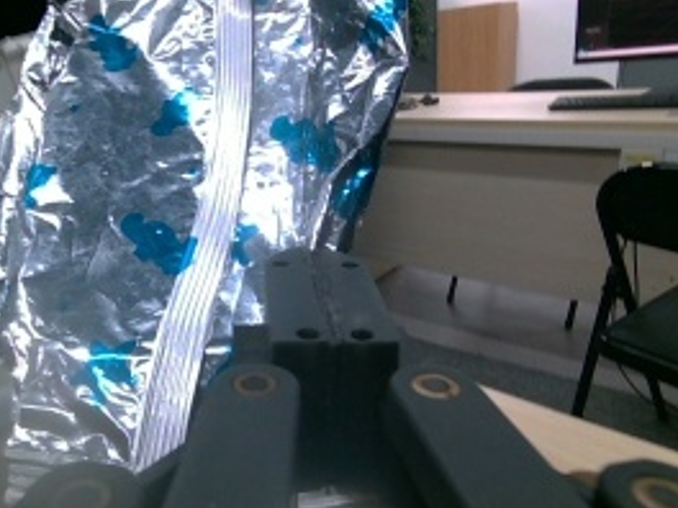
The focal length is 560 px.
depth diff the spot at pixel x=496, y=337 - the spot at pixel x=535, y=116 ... 0.35 m
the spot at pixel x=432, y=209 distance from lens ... 1.82 m
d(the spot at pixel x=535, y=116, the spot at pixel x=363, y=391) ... 1.69 m
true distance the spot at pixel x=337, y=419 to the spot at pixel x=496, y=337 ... 1.99 m
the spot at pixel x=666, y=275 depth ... 1.51 m
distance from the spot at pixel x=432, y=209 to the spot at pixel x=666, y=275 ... 0.63 m
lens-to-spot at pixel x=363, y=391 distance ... 0.08 m
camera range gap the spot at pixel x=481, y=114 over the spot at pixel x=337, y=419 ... 1.66 m
